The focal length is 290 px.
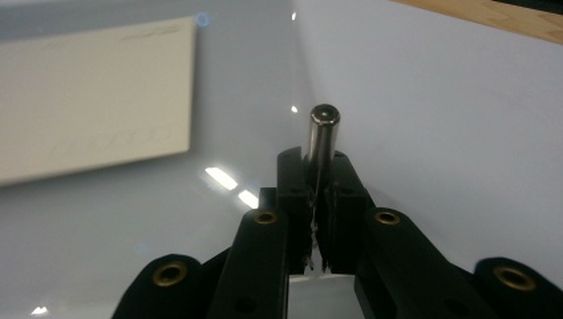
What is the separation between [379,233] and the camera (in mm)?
67

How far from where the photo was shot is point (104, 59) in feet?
0.714

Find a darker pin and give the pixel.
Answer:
(321, 137)

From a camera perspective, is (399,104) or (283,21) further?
(283,21)

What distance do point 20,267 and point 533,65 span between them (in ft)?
0.951

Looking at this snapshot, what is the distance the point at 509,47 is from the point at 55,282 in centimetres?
27.8

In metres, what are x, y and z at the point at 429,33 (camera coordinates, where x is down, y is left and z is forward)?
(-0.085, -0.101, 0.195)

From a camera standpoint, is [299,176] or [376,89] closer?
[299,176]

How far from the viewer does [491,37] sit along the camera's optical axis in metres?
0.187

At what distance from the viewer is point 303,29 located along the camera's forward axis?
0.699 feet

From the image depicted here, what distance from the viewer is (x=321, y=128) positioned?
7.9cm

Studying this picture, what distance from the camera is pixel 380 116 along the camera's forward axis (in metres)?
0.160

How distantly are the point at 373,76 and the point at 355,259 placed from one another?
0.132 meters

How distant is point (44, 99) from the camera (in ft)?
0.650

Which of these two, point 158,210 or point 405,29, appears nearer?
point 158,210

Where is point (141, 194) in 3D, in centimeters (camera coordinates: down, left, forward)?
(1.8, 7.1, 14.6)

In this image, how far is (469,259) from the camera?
4.48 inches

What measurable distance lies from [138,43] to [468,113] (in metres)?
0.234
